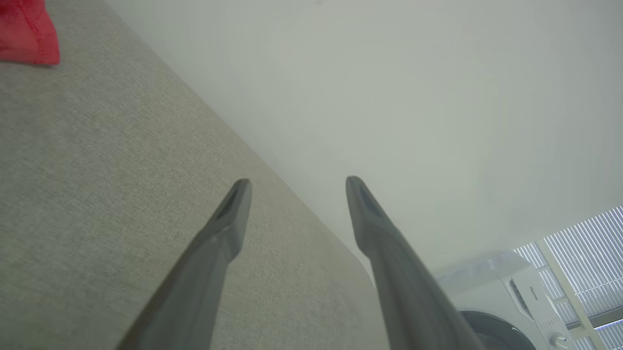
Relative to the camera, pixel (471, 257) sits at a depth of 102.3 centimetres.
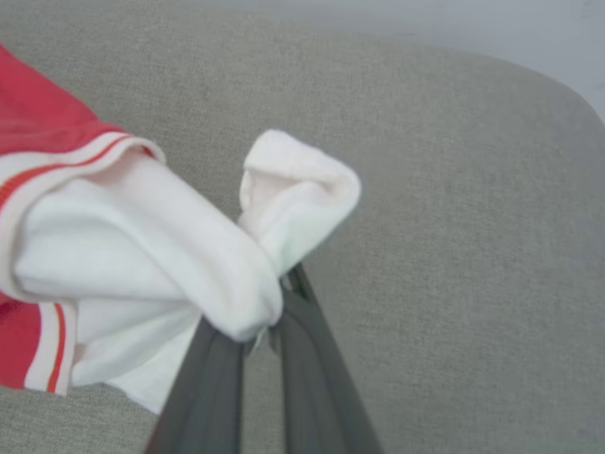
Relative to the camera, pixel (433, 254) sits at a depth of 25.6 centimetres.
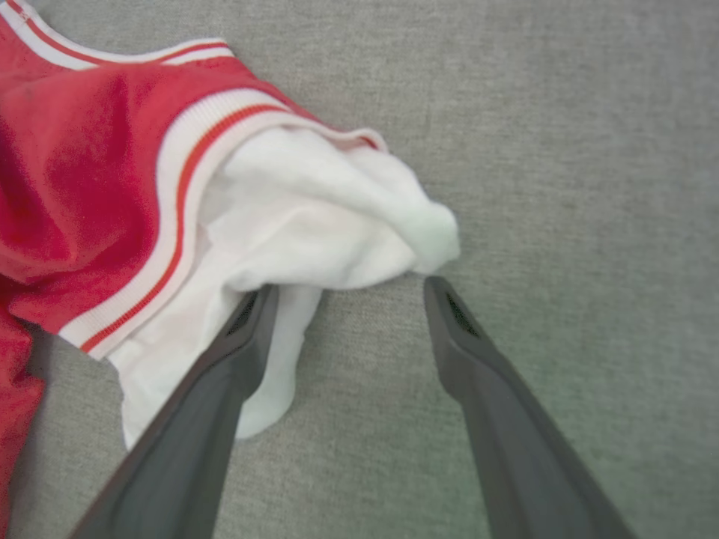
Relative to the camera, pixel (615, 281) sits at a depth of 10.7 centimetres.
